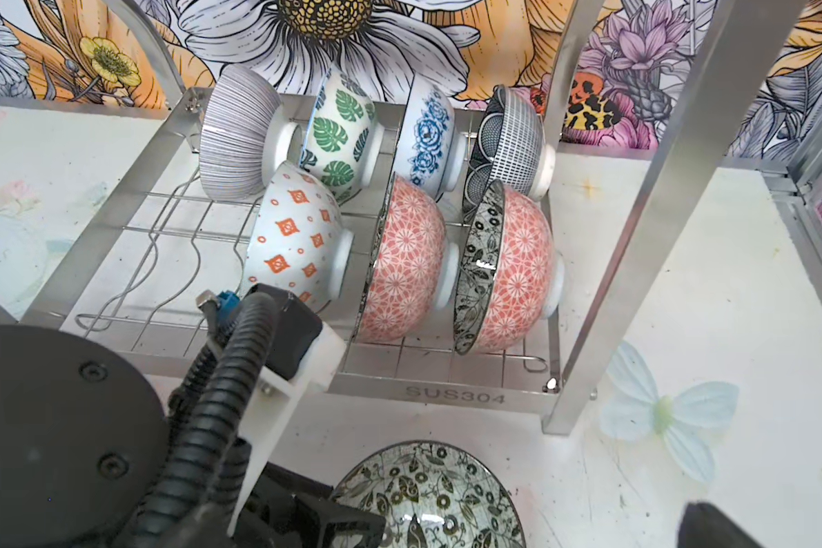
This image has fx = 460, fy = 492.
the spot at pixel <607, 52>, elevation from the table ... 9 centimetres
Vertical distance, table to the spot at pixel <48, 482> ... 24 centimetres
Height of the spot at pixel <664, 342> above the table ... 0 centimetres
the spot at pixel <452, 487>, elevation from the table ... 3 centimetres
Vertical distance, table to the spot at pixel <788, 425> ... 0 centimetres
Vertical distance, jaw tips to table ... 23 centimetres
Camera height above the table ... 34 centimetres
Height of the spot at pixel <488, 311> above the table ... 11 centimetres
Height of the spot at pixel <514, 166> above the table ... 11 centimetres
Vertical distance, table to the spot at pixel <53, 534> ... 24 centimetres
